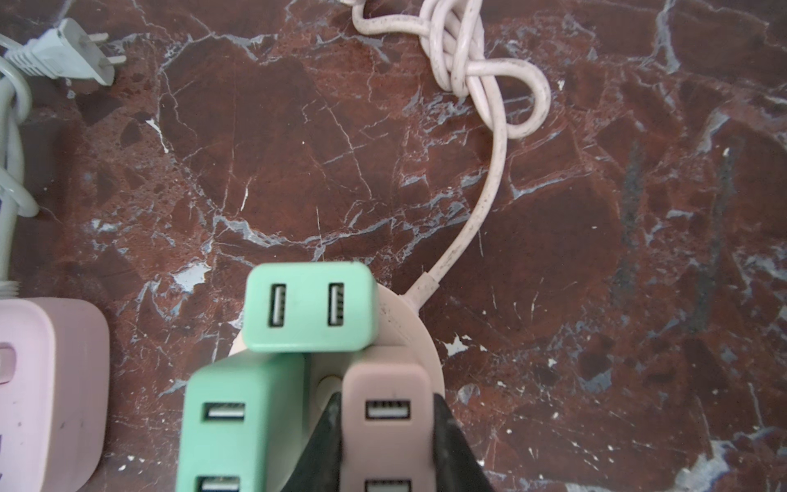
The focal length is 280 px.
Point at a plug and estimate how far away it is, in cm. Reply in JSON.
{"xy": [310, 308], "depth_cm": 8.5}
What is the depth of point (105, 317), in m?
0.161
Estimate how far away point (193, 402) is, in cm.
7.8
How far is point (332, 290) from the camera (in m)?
0.087
